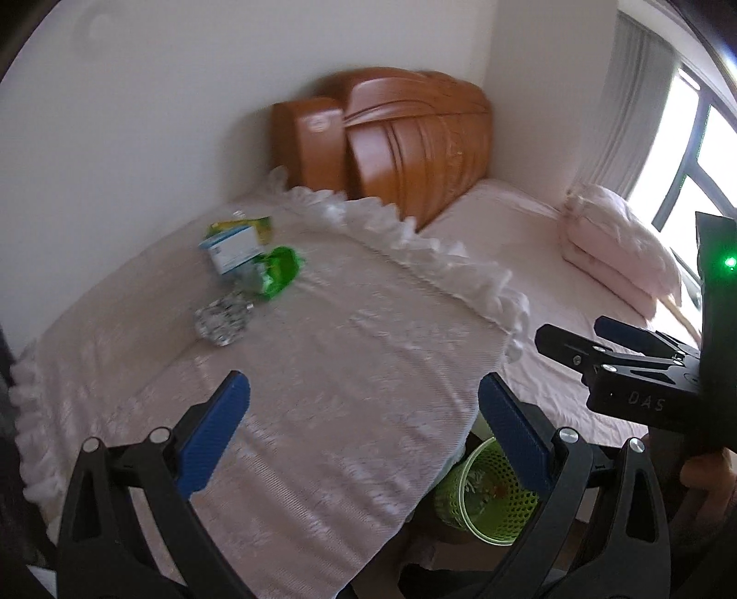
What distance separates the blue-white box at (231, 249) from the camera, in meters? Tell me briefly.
Along the camera's viewing axis, the blue-white box at (231, 249) is 0.315 m out.
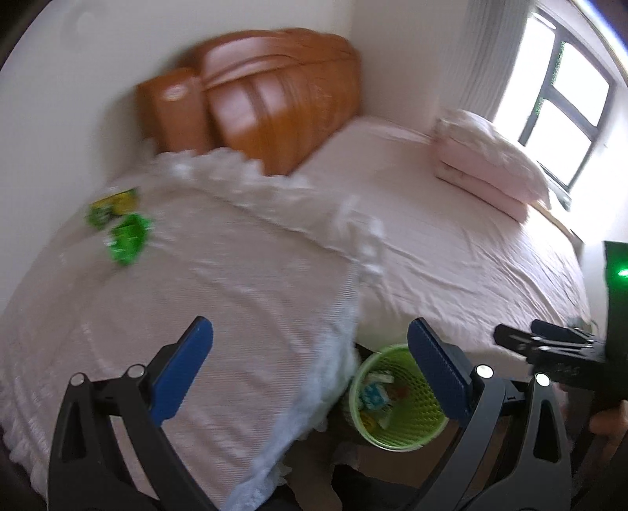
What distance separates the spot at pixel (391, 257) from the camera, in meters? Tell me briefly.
Along the camera's viewing axis, the spot at pixel (391, 257) is 0.727 m out.
